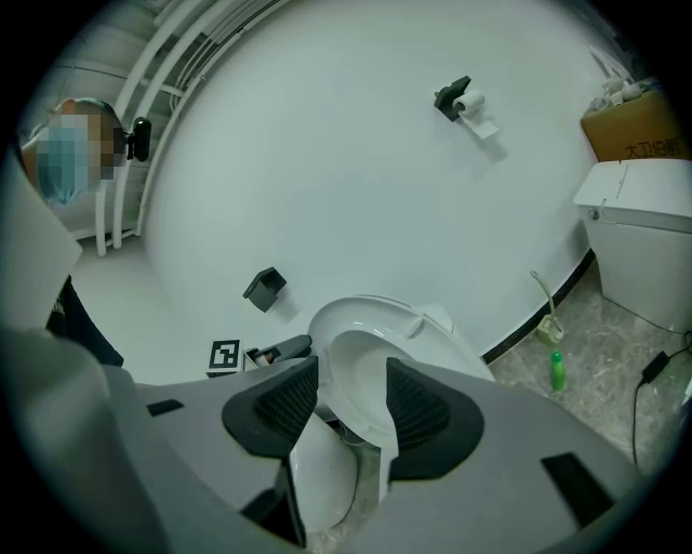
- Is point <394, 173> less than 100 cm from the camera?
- yes
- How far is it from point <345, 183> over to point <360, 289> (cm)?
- 42.8 cm
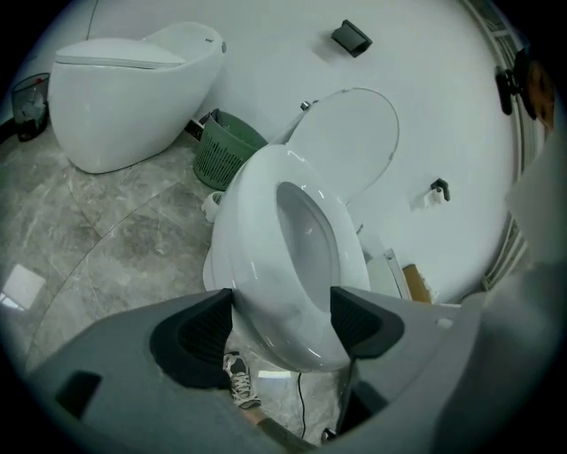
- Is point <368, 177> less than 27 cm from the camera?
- no
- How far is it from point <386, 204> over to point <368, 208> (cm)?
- 14.3 cm
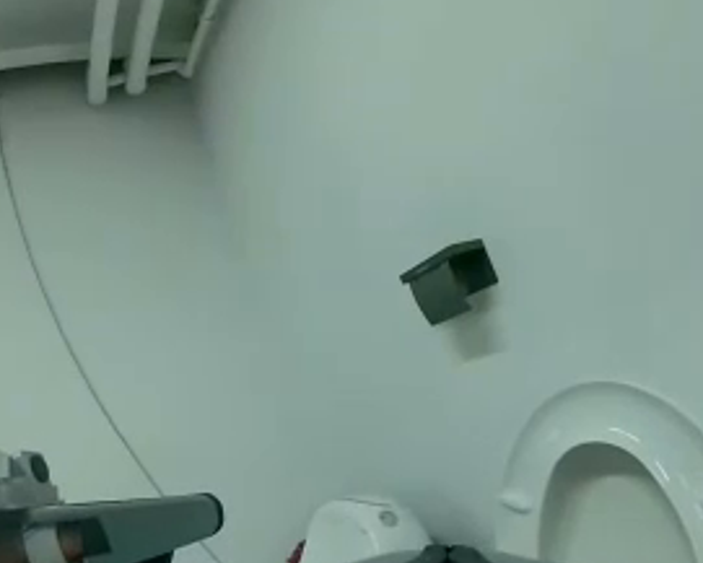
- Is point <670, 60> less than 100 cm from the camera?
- yes
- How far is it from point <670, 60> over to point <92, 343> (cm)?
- 186.6 cm
